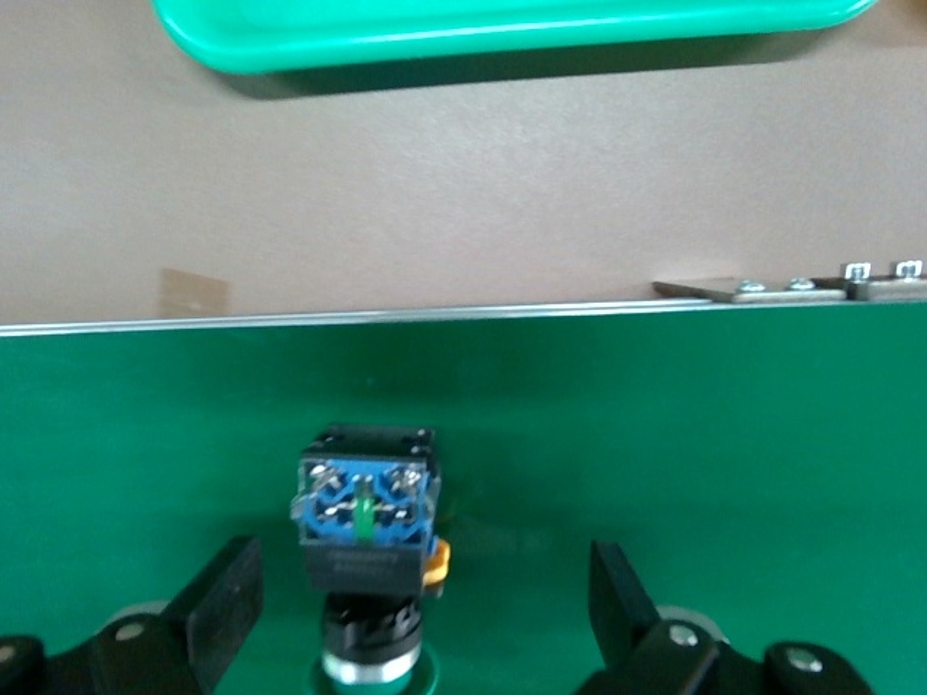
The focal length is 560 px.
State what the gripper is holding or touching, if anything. The gripper's jaws are open and not holding anything.
What would it take, sideways and vertically, for the arm to point at the dark green belt at <695, 464>? In centimeters, please. Return JSON. Count left and up as positive. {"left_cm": -7.9, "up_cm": 2.6}
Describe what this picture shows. An open black gripper is over a green surface where a push-button switch with a blue and black body stands, with a beige surface and the edge of a bright green tray beyond.
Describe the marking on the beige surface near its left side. A tan, tape-like rectangular patch
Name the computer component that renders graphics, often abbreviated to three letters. GPU (graphics processing unit)
